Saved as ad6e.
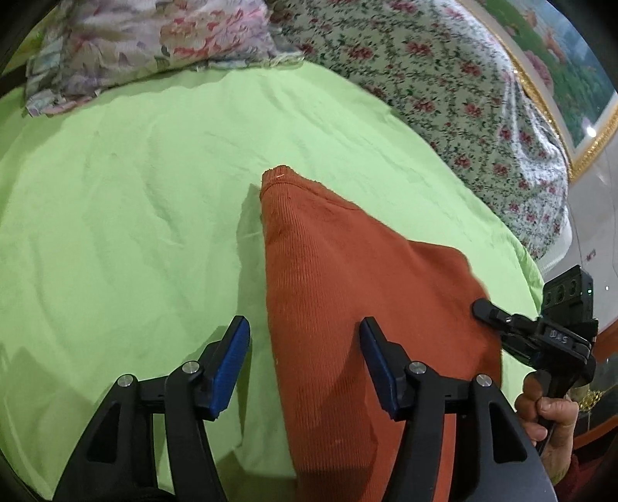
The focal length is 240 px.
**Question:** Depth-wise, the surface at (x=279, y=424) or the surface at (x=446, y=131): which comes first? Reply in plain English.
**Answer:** Between the surface at (x=279, y=424) and the surface at (x=446, y=131), the one closer to the camera is the surface at (x=279, y=424).

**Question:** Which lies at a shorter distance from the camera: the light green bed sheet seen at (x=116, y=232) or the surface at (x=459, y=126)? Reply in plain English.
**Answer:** Of the light green bed sheet seen at (x=116, y=232) and the surface at (x=459, y=126), nearest the camera position is the light green bed sheet seen at (x=116, y=232).

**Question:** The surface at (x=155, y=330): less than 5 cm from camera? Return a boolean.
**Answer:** false

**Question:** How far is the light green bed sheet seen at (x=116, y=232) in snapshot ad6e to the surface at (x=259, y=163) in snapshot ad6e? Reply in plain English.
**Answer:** As the crow flies, the light green bed sheet seen at (x=116, y=232) in snapshot ad6e to the surface at (x=259, y=163) in snapshot ad6e is 14.3 cm.

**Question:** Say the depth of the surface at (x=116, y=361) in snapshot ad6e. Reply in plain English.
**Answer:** From the lens, the surface at (x=116, y=361) in snapshot ad6e is about 9.0 cm away.

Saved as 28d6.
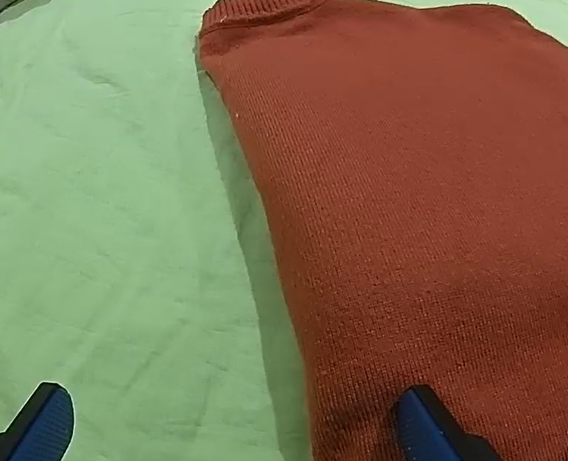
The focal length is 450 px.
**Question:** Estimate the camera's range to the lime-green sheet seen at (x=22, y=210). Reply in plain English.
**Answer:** The z-distance from the camera to the lime-green sheet seen at (x=22, y=210) is 20.9 cm.

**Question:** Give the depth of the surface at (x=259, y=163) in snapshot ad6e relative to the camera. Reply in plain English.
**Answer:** The surface at (x=259, y=163) in snapshot ad6e appears at a camera distance of 21.5 cm.

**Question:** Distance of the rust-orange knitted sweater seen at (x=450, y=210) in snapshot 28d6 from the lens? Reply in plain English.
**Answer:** Judging by eye, the rust-orange knitted sweater seen at (x=450, y=210) in snapshot 28d6 is 17.2 cm from the camera.

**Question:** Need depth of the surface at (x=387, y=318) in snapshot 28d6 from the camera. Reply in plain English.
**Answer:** The surface at (x=387, y=318) in snapshot 28d6 has a depth from the camera of 14.5 cm.

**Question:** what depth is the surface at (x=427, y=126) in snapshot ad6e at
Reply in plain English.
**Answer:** The depth of the surface at (x=427, y=126) in snapshot ad6e is 44.4 cm.

